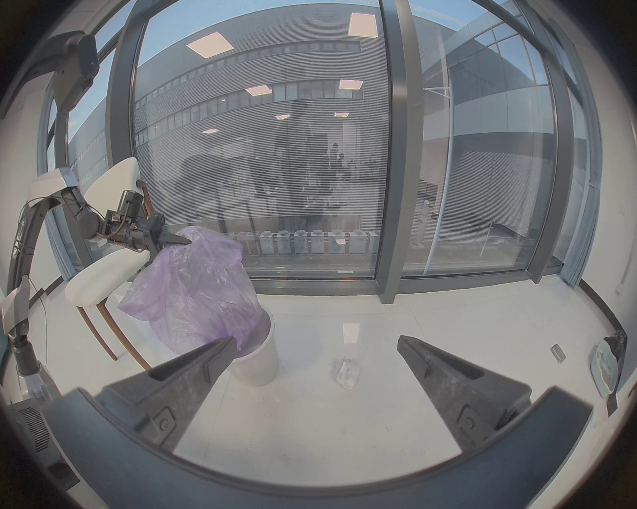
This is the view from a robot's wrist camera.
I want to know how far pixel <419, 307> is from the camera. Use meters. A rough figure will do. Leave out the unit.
0.75
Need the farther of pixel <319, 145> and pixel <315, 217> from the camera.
pixel <315, 217>
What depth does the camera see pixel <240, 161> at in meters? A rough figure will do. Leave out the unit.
0.65
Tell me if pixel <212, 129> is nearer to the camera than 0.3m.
nope
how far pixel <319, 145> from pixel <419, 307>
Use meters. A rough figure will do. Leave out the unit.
0.87
